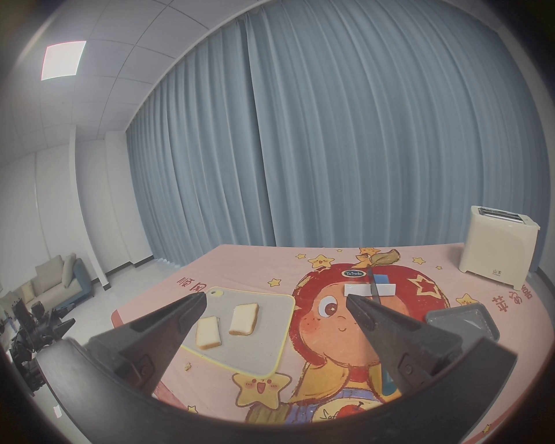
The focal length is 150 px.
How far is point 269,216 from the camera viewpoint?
3.894 feet

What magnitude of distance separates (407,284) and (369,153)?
2.589 feet

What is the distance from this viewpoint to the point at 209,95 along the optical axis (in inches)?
41.49

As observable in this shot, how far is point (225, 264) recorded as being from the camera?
54.7cm

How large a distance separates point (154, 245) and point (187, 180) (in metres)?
1.972

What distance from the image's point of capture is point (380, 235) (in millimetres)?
879

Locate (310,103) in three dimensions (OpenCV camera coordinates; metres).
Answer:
(0.219, -0.770, 0.806)

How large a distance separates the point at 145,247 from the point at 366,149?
12.576 ft

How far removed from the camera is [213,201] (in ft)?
4.643

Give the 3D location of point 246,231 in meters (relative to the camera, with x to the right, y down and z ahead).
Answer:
(-0.270, 0.082, 1.310)

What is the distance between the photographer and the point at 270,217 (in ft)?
3.899

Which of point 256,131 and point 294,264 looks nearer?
point 294,264

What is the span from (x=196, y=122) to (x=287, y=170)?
3.530 ft

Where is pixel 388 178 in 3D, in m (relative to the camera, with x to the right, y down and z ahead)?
(0.672, -0.261, 0.758)

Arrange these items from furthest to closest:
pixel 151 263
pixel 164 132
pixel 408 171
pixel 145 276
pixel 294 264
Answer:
pixel 151 263 > pixel 145 276 > pixel 164 132 > pixel 408 171 > pixel 294 264

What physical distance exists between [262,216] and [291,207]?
0.801ft

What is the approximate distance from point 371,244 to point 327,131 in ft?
2.640

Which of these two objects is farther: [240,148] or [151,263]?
[151,263]

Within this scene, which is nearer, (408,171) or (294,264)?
(294,264)

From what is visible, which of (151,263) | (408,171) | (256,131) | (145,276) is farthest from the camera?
(151,263)

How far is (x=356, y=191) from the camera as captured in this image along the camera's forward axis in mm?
874

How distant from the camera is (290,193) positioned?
1.066 metres

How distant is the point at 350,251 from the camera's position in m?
0.488
